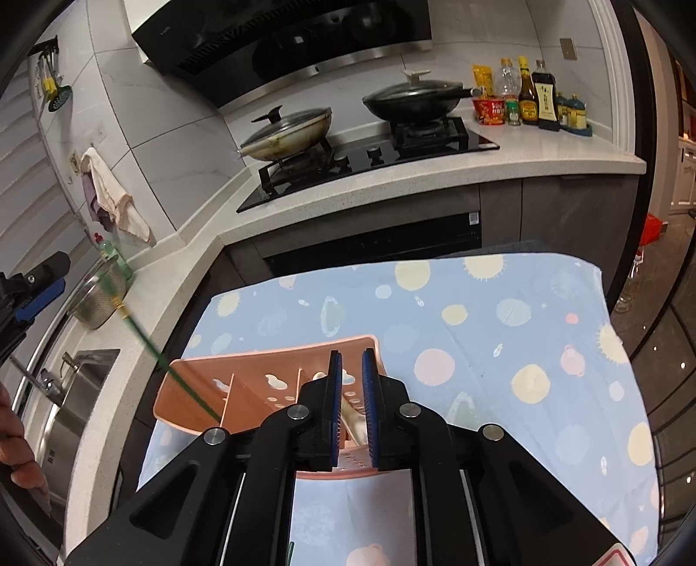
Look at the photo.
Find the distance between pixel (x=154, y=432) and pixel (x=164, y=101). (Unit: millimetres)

~961 mm

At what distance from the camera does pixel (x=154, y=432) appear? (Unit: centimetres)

It's roughly 31.2 cm from the lens.

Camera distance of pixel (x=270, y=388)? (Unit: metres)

Around 0.216 m.

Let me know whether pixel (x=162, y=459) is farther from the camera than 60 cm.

No

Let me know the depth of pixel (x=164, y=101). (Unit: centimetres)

The depth is 56.9 cm.

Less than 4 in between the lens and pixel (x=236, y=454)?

Yes

